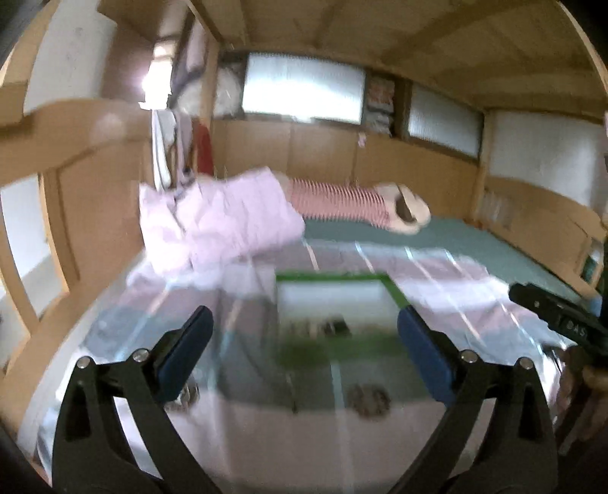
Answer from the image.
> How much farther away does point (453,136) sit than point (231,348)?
Approximately 0.931 m.
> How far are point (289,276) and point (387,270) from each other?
Roughly 0.359 m in a straight line.
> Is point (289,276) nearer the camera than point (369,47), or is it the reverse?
Point (289,276) is nearer.
